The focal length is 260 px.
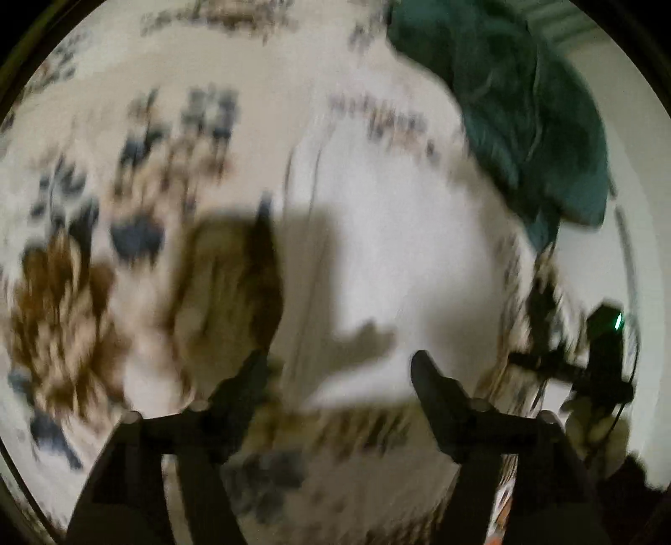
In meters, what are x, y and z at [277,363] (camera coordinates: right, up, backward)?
(-0.055, -0.073, -0.223)

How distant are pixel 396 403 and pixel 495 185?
515 mm

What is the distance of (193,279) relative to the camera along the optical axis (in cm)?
19.3

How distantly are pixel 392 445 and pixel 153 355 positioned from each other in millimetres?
287

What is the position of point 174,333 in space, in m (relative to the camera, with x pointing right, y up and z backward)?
(-0.134, -0.042, -0.178)

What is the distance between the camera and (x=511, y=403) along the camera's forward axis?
434 millimetres

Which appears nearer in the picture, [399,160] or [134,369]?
[134,369]

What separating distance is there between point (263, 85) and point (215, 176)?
0.500 feet

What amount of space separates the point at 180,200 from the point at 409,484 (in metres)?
0.453

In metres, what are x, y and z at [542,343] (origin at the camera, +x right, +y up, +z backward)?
(0.473, -0.140, -0.448)

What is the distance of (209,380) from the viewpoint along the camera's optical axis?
187mm

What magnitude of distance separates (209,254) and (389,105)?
0.371m

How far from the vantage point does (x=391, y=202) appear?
0.317 m

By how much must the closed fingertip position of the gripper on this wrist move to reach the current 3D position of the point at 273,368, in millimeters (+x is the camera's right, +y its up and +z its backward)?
(-58, -42, -89)

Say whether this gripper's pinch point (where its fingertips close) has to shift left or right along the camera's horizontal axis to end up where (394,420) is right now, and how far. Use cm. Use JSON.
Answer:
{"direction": "right", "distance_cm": 7.1}

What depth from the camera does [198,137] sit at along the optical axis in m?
0.201

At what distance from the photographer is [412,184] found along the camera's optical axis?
1.120 ft

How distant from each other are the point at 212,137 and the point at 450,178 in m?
0.373

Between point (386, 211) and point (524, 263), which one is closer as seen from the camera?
point (386, 211)

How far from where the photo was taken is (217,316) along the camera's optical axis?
0.200 m

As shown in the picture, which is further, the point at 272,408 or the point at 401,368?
the point at 401,368

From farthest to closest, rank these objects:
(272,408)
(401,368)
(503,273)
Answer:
(503,273) → (401,368) → (272,408)

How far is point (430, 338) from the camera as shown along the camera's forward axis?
32.2cm

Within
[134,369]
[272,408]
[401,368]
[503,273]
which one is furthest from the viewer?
[503,273]

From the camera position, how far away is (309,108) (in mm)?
274

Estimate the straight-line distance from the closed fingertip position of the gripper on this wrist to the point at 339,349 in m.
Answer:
0.130

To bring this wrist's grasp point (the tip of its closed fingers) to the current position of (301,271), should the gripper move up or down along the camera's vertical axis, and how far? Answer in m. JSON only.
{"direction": "up", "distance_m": 0.046}
